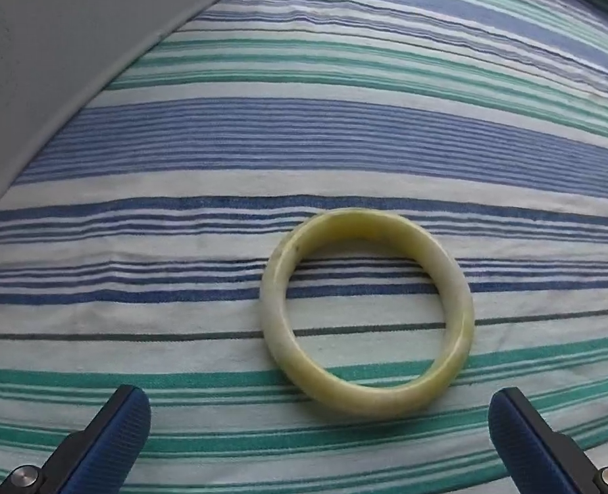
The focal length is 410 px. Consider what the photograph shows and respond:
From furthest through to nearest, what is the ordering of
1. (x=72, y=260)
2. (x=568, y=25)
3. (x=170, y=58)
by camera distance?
(x=568, y=25) → (x=170, y=58) → (x=72, y=260)

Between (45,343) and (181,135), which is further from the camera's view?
(181,135)

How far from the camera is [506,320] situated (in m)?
0.149

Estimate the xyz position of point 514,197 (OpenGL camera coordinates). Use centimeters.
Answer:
(10.7, 2.7, -18.7)

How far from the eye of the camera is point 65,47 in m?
0.152

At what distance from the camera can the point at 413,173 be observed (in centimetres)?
18.3

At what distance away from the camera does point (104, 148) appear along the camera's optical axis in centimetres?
17.1

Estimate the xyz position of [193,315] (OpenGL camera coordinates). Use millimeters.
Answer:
(-38, -23, -135)

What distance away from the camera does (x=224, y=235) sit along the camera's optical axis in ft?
0.503

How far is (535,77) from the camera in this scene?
26.5cm

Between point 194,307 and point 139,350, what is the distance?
2.5cm

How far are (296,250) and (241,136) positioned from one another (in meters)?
0.069

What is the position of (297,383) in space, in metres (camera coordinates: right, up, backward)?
(-0.002, -0.043, -0.123)

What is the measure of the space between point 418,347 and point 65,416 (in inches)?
4.96

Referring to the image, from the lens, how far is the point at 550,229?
179 millimetres

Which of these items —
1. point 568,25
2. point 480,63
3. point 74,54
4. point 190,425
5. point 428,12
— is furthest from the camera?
point 568,25

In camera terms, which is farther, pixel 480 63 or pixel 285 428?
pixel 480 63

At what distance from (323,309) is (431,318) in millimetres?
41

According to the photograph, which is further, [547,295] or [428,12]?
[428,12]

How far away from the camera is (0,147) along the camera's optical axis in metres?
0.140

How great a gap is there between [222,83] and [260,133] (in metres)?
0.045

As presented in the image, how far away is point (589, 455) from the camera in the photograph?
4.71 inches
